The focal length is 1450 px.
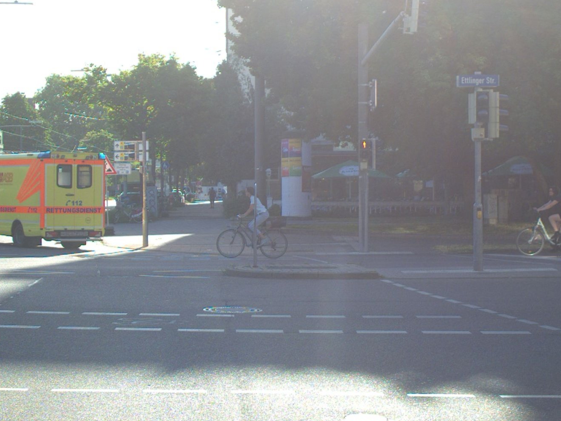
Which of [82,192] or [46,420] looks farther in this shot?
[82,192]

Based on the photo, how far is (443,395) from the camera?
11.6 m

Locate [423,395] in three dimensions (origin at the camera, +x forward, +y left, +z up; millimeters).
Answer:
(11583, -1141, -1458)

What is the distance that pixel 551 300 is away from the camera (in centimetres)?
2056

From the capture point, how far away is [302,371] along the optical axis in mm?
13027

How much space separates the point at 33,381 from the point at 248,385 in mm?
1773

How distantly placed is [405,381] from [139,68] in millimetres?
66479

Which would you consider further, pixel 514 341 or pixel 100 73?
pixel 100 73

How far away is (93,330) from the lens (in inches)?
637

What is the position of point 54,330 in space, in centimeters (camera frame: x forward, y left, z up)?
(1612, 251, -133)

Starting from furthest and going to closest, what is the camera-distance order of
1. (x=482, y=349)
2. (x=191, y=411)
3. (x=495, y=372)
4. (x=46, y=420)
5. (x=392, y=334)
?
(x=392, y=334), (x=482, y=349), (x=495, y=372), (x=191, y=411), (x=46, y=420)

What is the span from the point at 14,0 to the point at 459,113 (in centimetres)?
1957

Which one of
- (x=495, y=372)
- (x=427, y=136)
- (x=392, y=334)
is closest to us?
(x=495, y=372)

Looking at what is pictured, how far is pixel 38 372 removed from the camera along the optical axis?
41.0 feet

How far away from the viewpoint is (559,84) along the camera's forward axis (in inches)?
1755

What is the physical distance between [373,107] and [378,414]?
30.5 m

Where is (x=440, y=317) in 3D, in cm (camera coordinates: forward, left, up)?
(1838, -202, -133)

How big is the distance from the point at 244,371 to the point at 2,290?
9408 mm

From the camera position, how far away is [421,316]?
1838cm

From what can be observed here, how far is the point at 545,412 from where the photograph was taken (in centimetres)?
1091

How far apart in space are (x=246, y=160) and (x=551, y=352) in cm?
5734

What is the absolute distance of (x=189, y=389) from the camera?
1170 cm

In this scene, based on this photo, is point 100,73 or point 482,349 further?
point 100,73
